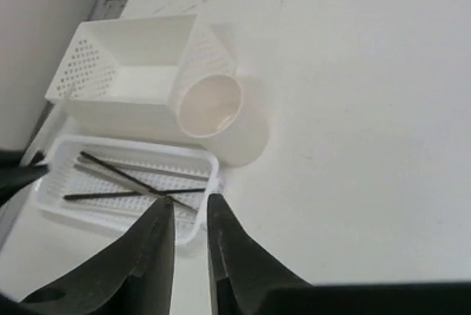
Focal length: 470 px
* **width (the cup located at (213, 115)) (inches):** 2.4
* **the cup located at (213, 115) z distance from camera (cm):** 52.1
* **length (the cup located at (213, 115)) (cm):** 10.4
